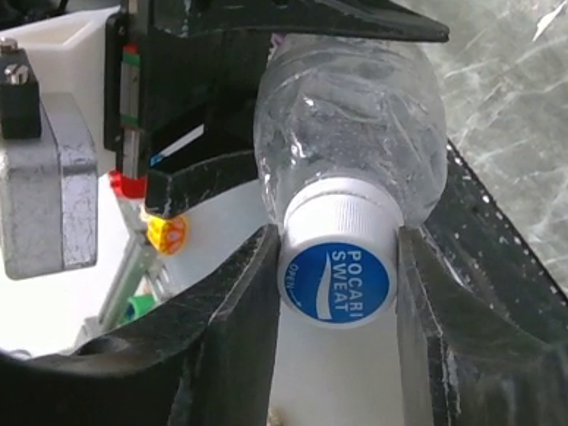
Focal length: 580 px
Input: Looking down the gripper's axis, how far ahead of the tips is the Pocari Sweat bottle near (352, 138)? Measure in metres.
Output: 0.043 m
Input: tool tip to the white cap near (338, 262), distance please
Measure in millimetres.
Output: 12 mm
